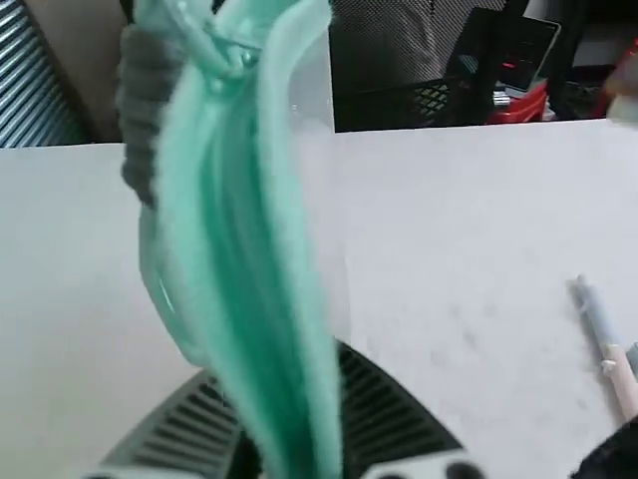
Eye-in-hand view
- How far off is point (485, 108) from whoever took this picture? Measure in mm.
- Estimated at 792 mm.
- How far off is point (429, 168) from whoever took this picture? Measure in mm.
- Estimated at 430 mm.
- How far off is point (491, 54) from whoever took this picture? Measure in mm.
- Estimated at 723 mm.
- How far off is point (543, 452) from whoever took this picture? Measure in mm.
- Estimated at 241 mm.
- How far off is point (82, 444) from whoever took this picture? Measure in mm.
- Estimated at 246 mm.
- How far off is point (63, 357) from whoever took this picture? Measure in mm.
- Estimated at 285 mm.
